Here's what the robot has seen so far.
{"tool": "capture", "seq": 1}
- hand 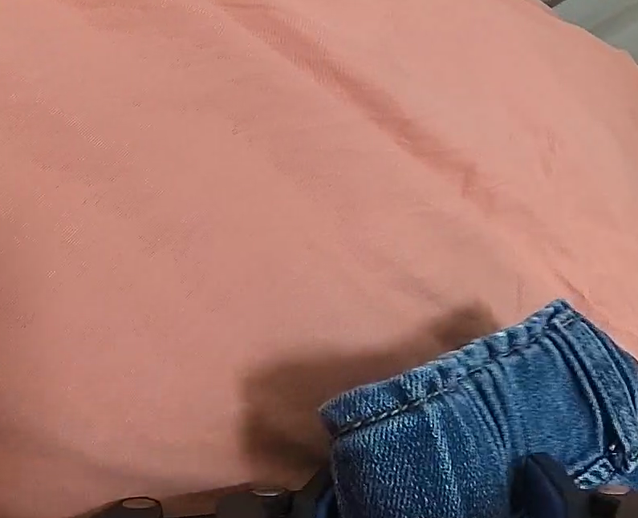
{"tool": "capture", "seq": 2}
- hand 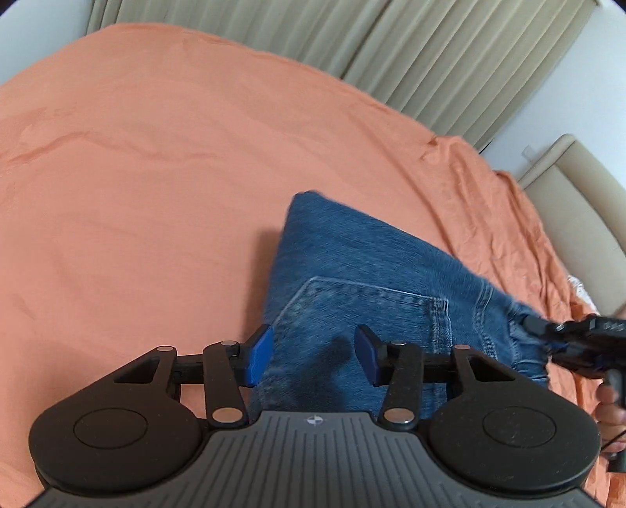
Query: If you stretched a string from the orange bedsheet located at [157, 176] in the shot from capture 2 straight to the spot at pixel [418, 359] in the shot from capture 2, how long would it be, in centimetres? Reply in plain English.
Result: Estimated: 25.4 centimetres.
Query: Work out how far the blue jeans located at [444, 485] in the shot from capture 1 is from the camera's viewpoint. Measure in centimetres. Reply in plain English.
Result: Somewhere near 11.3 centimetres.
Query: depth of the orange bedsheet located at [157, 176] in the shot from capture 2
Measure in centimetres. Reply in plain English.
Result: It's 23.0 centimetres away.
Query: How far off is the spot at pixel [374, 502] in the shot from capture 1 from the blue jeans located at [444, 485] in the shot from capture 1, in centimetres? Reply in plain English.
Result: Close to 1.5 centimetres.
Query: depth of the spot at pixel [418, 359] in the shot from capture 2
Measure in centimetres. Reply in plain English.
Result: About 8.8 centimetres.
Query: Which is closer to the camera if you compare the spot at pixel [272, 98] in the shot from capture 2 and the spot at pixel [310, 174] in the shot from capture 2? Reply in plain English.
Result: The spot at pixel [310, 174] in the shot from capture 2, it seems.
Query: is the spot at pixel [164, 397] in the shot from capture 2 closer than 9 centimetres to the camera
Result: Yes
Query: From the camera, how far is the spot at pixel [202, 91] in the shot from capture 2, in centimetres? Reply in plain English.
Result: 36.0 centimetres.
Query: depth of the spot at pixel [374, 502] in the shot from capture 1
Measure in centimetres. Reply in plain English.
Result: The camera is 11.0 centimetres from the spot at pixel [374, 502] in the shot from capture 1.
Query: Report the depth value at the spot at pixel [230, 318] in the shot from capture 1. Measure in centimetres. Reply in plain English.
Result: Depth: 12.8 centimetres.
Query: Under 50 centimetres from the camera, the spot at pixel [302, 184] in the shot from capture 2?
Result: Yes
